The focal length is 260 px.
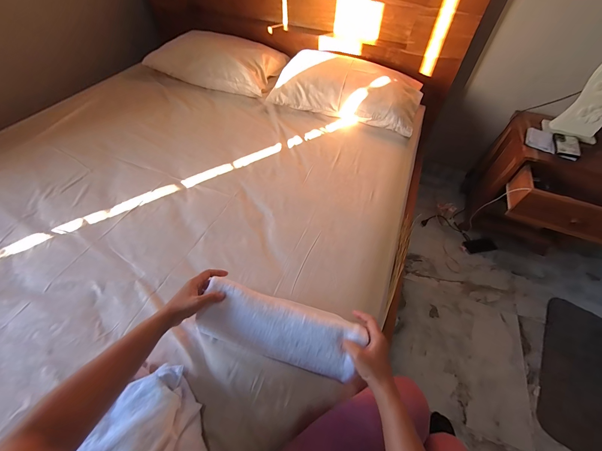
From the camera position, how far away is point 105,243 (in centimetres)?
72.4

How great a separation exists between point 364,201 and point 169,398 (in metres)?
0.702

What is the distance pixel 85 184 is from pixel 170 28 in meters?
1.545

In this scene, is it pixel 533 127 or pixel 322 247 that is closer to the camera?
pixel 322 247

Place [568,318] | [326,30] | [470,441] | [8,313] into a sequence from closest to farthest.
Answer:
1. [8,313]
2. [470,441]
3. [568,318]
4. [326,30]

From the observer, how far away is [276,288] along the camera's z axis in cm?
65.6

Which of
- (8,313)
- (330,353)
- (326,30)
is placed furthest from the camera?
(326,30)

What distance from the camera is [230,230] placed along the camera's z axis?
76.2cm

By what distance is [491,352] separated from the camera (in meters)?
1.040

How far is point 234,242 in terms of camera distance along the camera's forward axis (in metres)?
0.738

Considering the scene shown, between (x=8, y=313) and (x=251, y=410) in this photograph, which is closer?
(x=251, y=410)

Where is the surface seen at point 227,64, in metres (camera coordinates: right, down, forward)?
(-0.354, -0.777, 1.251)

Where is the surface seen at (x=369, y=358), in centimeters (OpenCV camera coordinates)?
(12.0, 23.1, 45.2)

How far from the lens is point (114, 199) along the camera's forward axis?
2.742ft

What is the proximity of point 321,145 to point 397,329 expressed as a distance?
833mm

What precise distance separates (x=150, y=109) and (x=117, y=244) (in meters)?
0.755

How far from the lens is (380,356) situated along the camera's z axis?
0.458 metres

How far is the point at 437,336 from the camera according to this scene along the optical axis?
43.00 inches

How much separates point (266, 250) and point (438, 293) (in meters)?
0.923

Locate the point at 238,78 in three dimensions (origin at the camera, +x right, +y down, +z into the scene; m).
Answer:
(-0.295, -0.696, 1.228)

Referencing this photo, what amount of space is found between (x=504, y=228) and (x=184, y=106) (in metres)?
1.718

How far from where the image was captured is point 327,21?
1.333 m

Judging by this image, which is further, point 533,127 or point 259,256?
point 533,127
